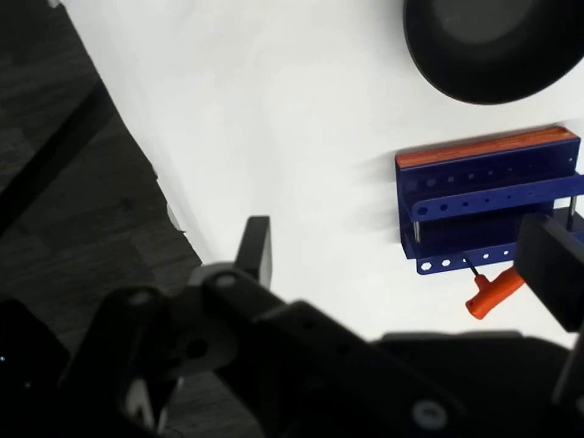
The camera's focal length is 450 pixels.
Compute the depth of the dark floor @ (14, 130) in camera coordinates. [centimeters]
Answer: 143.6 cm
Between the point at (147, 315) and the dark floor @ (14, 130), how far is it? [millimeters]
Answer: 1590 mm
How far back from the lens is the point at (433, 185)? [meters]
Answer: 0.505 m
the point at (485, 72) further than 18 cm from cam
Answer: yes
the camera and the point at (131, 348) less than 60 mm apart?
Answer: no
